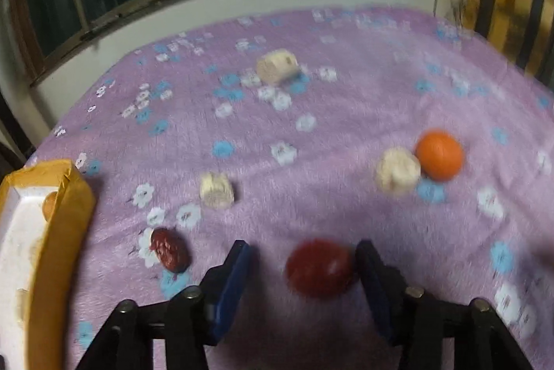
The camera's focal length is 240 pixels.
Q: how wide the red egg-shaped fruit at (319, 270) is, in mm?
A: I'd say 31mm.
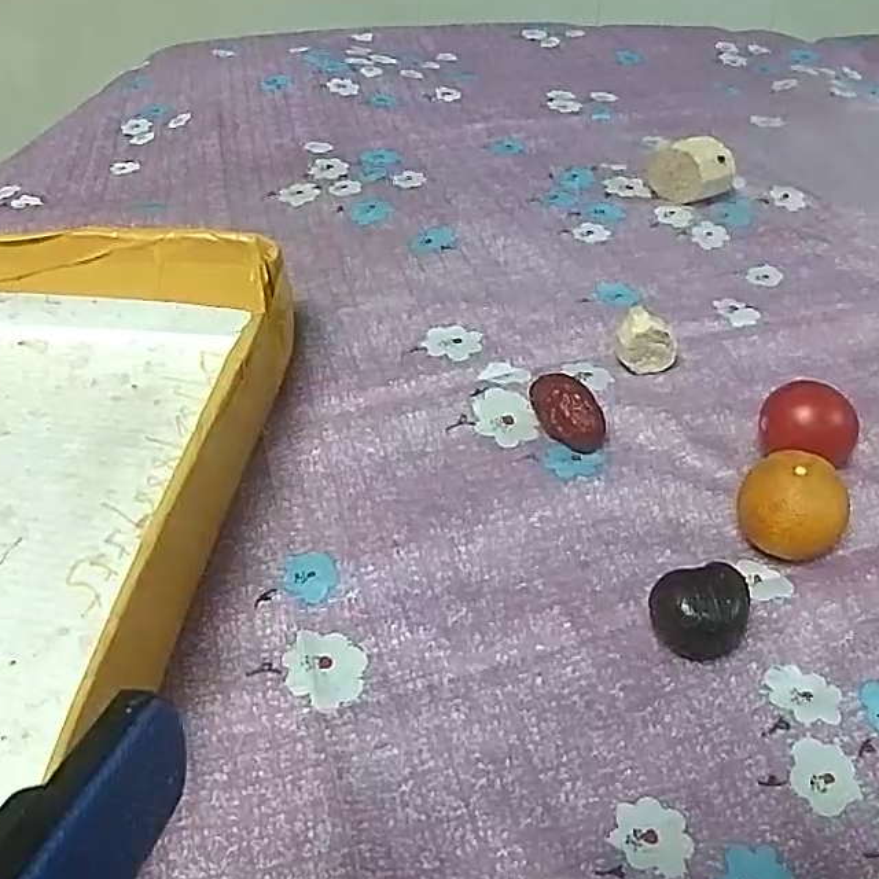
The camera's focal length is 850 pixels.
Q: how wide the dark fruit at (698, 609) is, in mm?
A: I'd say 25mm.
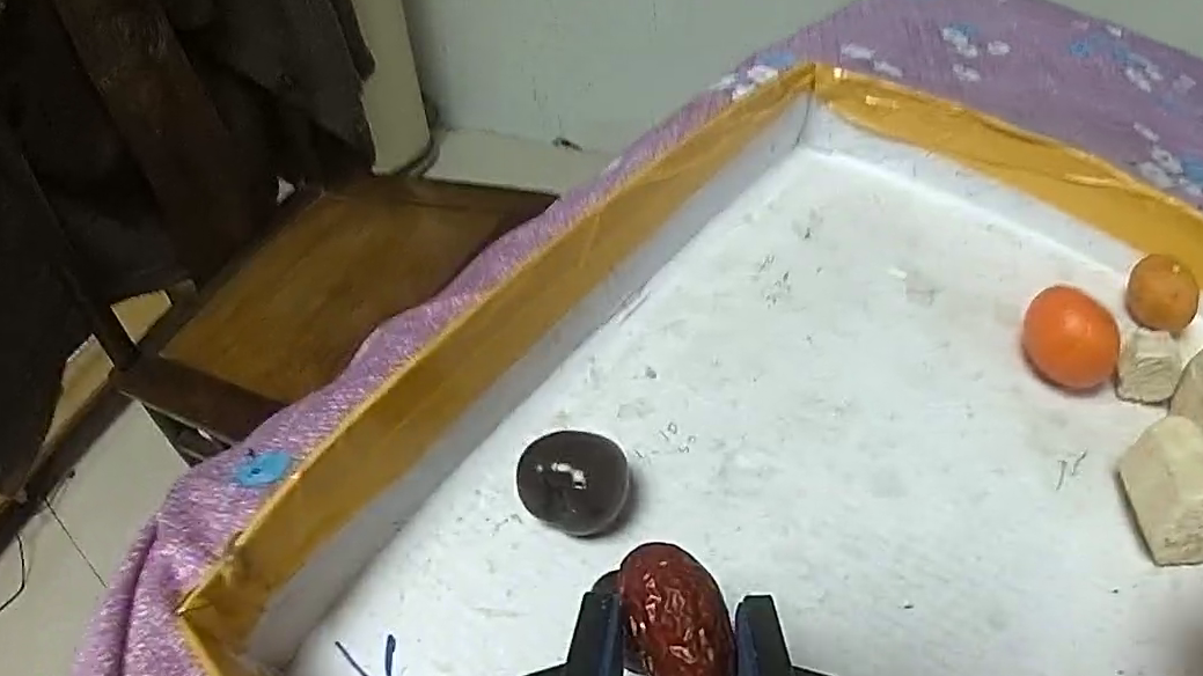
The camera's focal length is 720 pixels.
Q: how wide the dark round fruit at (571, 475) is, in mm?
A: I'd say 27mm.
